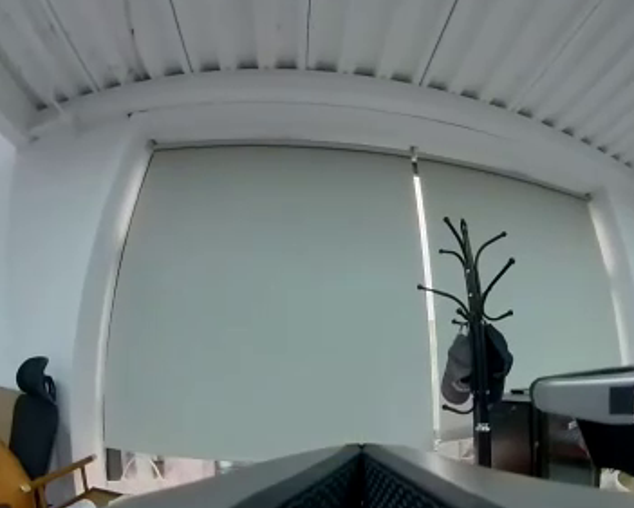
### Of point (306,440) and point (118,346), which one is farther from the camera?
point (118,346)

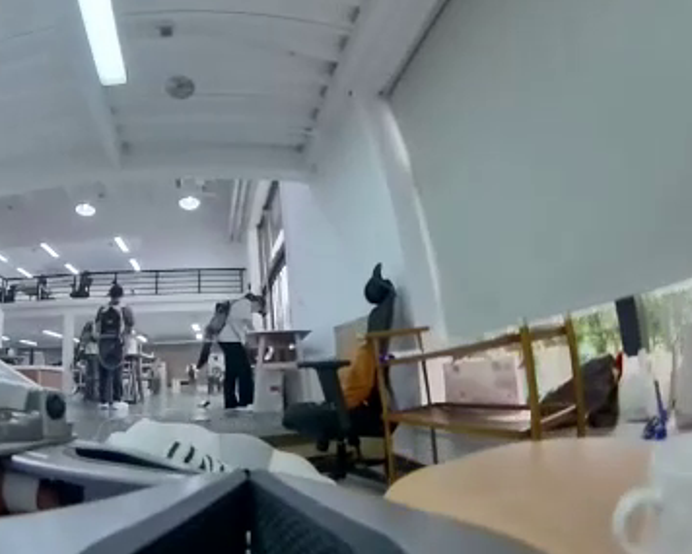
### Of point (434,251) and point (234,243), which one is farther from the camera?
point (234,243)

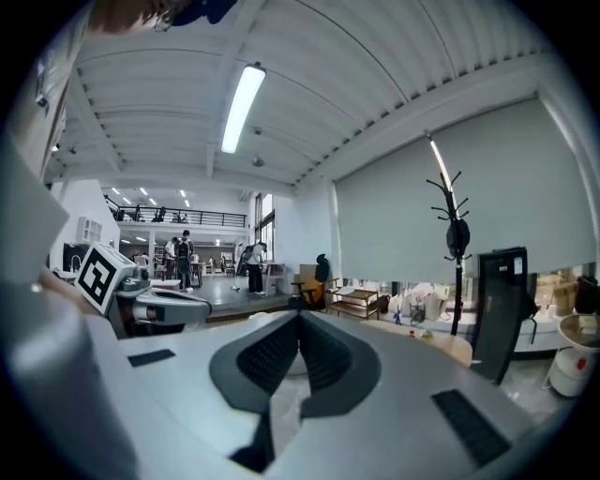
### Of point (231,168) and point (404,248), which one is farther from the camera?
point (231,168)

